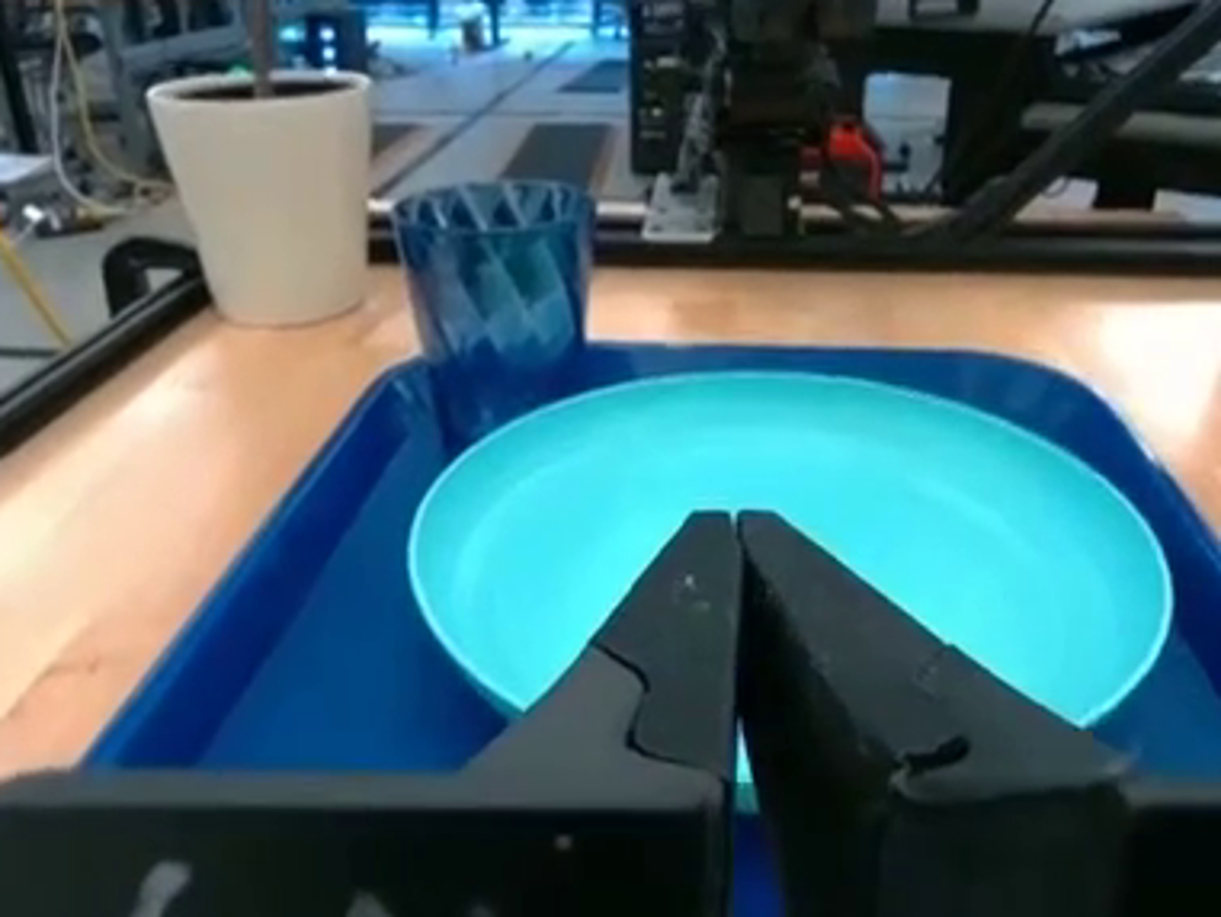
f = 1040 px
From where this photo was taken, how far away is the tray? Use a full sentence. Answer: In this image, the depth of the tray is roughly 13.3in.
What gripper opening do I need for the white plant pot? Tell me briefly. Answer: In reality, the white plant pot is 4.1in wide.
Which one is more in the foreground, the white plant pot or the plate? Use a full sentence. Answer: Of the plate and the white plant pot, the one nearer the lens is the plate.
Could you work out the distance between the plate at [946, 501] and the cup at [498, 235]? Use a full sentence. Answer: The distance separating the plate at [946, 501] and the cup at [498, 235] is roughly 8.4in.
